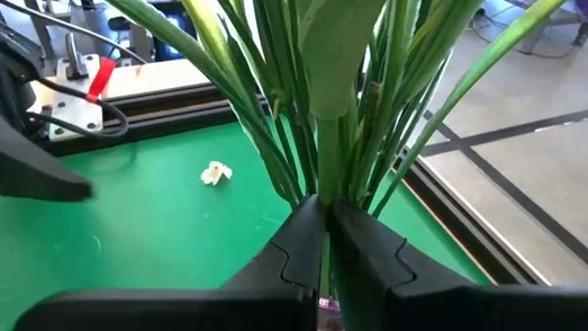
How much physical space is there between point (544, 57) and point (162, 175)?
3151 mm

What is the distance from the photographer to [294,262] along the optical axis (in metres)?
0.067

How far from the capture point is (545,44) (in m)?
2.781

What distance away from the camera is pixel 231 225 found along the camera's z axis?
12.76 inches

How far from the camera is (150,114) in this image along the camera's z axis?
0.437 meters

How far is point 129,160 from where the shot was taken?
0.379 metres

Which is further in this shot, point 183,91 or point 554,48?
point 554,48

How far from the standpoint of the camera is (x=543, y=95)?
2.230 metres

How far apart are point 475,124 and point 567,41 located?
1.717 meters

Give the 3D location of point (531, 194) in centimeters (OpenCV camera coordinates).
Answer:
(103.2, 12.4, 157.4)

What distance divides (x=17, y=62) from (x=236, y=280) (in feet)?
1.205

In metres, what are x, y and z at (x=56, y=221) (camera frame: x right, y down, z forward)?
(-0.206, 0.048, 0.319)

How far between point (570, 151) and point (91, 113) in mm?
2157

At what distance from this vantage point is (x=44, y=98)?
0.408 m

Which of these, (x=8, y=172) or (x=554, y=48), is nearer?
(x=8, y=172)

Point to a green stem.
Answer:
(322, 134)

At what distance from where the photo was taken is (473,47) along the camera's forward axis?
8.733 ft

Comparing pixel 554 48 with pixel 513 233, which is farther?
pixel 554 48
